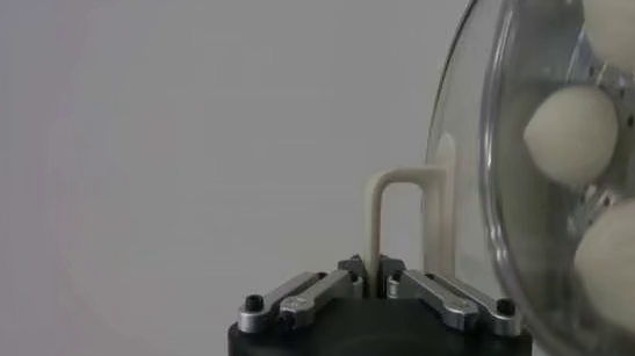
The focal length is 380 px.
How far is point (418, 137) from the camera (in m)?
0.55
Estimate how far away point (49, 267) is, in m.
0.55
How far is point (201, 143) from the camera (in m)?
0.56
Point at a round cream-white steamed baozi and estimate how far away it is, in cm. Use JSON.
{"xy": [570, 133], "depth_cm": 27.0}
